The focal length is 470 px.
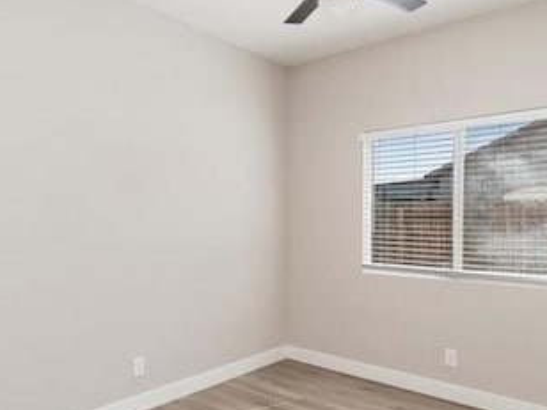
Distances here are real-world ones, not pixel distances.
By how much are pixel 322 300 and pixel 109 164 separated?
2163 millimetres

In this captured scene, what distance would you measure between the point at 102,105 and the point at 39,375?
166 cm

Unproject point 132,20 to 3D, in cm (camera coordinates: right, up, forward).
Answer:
(-94, 123, 317)

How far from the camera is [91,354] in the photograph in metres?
2.90

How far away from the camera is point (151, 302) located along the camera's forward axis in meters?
3.25

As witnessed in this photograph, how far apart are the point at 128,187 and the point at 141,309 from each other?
33.0 inches

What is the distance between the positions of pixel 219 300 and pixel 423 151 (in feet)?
6.56

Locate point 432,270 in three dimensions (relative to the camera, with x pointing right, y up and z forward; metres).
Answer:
(1.21, -0.51, 3.52)

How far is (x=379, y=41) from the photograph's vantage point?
379 cm

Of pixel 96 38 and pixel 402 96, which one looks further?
pixel 402 96

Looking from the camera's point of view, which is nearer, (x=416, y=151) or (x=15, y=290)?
(x=15, y=290)

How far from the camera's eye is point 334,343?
4.00m

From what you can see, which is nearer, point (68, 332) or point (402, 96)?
point (68, 332)

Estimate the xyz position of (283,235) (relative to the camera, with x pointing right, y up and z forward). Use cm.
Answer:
(9, -29, 441)

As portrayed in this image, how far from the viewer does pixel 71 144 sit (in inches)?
111

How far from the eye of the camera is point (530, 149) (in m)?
3.09

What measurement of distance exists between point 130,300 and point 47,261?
625 millimetres

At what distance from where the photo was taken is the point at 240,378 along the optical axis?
3.79 m

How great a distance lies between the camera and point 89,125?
115 inches

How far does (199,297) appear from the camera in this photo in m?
3.59

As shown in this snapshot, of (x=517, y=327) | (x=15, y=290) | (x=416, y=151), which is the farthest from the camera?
(x=416, y=151)

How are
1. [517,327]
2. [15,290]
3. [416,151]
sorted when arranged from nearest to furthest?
[15,290], [517,327], [416,151]

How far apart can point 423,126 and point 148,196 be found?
2.11 meters
